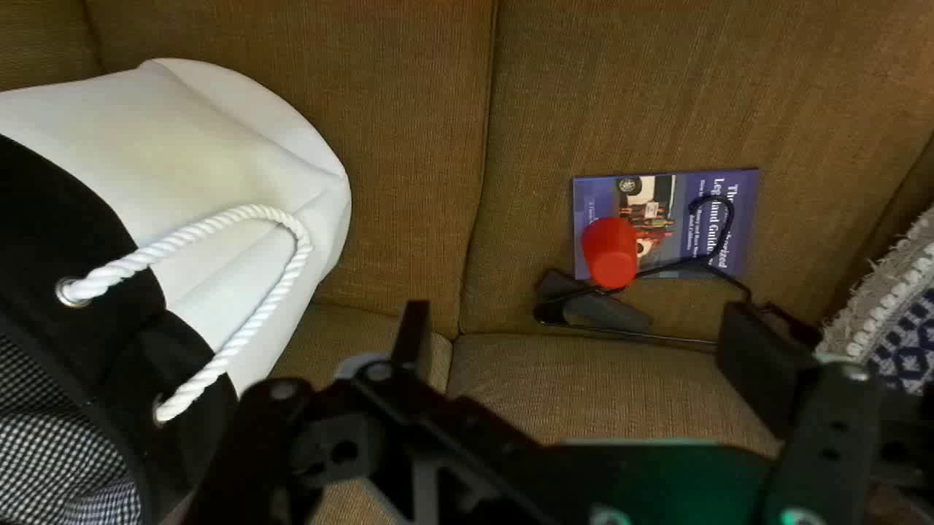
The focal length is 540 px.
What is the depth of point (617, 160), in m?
0.691
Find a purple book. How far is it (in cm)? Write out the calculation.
Position in the image: (646, 199)
Edge pixels: (665, 173), (666, 261)
Apparent span = sqrt((666 - 665)**2 + (261 - 173)**2) = 88 px
Real span ~ 12.4 cm
Distance = focal length * real span / apparent span = 540 * 12.4 / 88 = 76.1 cm
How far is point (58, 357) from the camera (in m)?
0.347
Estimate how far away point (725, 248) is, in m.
0.723
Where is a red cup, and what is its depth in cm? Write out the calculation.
Position in the image: (608, 239)
Edge pixels: (583, 254), (636, 251)
Apparent span = sqrt((636 - 583)**2 + (254 - 251)**2) = 53 px
Real span ~ 7.0 cm
Distance = focal length * real span / apparent span = 540 * 7.0 / 53 = 71.3 cm
